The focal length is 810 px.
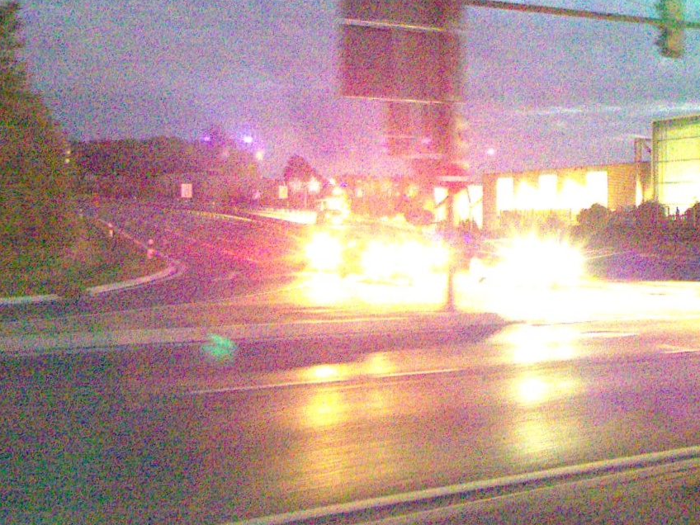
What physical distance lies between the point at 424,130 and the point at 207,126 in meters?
4.20

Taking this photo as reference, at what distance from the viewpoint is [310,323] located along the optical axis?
12622mm

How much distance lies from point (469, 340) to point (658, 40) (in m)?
9.27

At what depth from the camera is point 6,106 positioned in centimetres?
3529

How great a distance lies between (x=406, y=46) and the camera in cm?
1466

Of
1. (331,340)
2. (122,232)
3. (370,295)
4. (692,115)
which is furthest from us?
(692,115)

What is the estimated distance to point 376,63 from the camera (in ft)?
47.4

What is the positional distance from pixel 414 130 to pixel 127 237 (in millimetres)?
44465

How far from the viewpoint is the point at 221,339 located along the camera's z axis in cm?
1147

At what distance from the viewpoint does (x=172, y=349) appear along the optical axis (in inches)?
418

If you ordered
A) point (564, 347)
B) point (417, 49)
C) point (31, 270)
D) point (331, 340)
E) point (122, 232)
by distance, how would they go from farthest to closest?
point (122, 232)
point (31, 270)
point (417, 49)
point (331, 340)
point (564, 347)

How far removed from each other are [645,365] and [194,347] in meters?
5.66

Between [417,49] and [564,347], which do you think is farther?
[417,49]

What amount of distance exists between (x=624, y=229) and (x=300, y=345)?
1744 inches

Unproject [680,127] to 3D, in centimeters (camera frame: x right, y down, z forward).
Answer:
(3032, -1185, 7196)

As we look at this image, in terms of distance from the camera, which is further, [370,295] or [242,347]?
[370,295]

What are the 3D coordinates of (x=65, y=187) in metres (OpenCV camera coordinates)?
(-13.52, -3.49, 39.75)

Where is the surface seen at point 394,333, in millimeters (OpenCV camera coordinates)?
(678, 1014, 12268)

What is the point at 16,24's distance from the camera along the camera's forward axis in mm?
33345

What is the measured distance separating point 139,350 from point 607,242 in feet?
145

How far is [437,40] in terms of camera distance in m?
14.8

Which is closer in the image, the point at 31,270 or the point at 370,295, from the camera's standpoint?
the point at 370,295

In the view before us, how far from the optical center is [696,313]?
51.8 feet
